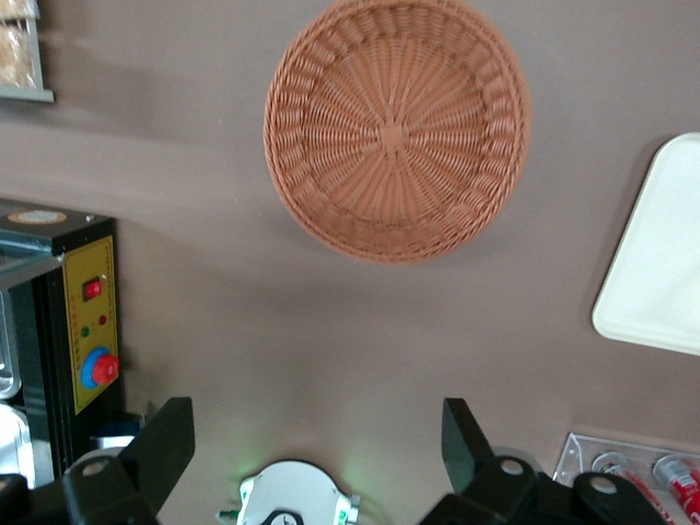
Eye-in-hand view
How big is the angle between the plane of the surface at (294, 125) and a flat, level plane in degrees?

47

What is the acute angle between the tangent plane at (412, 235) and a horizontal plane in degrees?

51

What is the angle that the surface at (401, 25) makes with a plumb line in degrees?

30

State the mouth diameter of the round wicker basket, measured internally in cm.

28

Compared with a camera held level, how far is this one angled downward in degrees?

71

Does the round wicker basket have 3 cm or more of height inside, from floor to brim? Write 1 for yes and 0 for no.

1

